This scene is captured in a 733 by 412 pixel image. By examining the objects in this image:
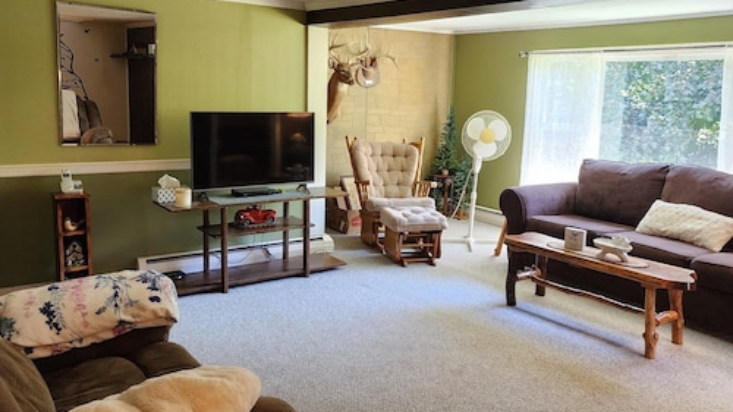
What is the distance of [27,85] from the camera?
414 cm

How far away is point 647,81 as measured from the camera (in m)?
5.61

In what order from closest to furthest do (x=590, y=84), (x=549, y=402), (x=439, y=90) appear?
(x=549, y=402) → (x=590, y=84) → (x=439, y=90)

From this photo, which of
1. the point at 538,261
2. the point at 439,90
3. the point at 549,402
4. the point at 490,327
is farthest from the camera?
the point at 439,90

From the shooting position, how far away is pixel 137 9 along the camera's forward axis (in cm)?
445

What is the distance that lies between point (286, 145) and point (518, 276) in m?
2.03

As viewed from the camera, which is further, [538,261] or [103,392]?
[538,261]

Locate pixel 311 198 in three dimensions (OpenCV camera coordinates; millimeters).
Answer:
(-435, -60, 4951)

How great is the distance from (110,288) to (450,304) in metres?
2.52

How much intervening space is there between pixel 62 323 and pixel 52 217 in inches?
95.2

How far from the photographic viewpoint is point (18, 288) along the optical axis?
14.1ft

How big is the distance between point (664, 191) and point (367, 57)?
3.36m

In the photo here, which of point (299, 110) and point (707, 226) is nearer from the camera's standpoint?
point (707, 226)

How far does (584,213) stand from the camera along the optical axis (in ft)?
17.3

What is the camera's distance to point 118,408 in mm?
1353

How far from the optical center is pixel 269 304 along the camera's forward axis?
428 centimetres

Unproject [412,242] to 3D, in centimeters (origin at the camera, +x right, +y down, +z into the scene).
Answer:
(41, 33, 557)

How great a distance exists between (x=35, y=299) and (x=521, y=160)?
534 cm

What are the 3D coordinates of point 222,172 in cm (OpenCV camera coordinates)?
(-107, -25, 463)

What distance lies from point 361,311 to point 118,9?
2.70 m

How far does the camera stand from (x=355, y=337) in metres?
3.71

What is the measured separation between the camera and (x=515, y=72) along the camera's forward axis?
6704mm
